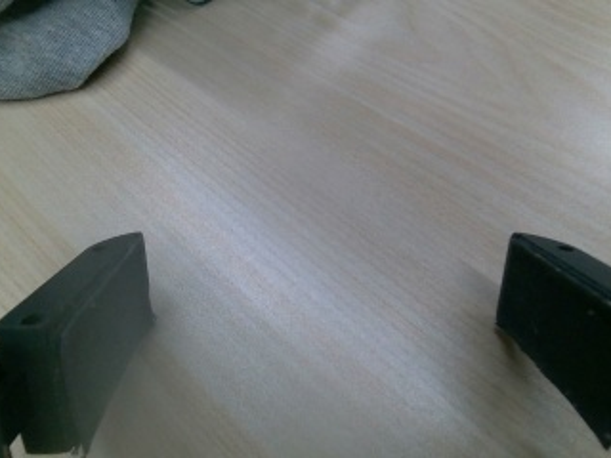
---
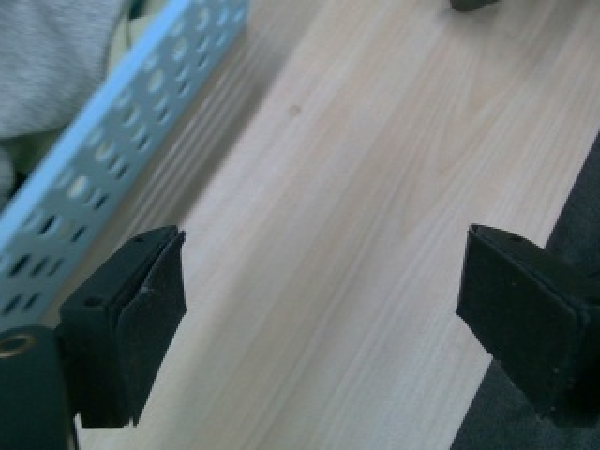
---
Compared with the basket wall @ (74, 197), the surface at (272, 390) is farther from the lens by 5.5cm.
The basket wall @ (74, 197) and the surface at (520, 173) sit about 22.0cm from each other.
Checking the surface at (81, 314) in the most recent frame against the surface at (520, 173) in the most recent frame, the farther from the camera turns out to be the surface at (520, 173) in the most recent frame.
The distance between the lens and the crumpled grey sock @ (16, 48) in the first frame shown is 12.3cm.
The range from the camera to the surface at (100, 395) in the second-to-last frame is 6.5cm.
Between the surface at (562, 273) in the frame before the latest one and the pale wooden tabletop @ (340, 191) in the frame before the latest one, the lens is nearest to the surface at (562, 273) in the frame before the latest one.
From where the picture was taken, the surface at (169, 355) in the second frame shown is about 17.9cm away.
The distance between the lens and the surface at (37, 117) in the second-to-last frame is 12.9cm.
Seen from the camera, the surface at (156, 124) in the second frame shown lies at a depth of 16.7cm.
